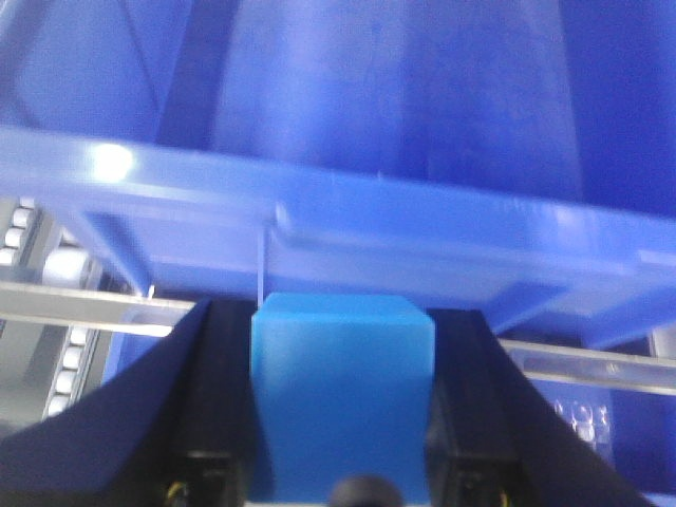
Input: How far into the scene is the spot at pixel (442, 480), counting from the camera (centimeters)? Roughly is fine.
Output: 8cm
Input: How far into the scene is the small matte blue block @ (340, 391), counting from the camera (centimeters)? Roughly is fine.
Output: 10cm
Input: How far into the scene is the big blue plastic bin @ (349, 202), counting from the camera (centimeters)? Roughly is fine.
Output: 17cm
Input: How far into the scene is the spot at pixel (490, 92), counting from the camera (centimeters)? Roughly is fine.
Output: 41cm
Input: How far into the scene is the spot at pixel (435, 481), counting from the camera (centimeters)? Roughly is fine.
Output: 9cm
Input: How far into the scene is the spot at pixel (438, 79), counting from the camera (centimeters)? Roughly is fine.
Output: 41cm
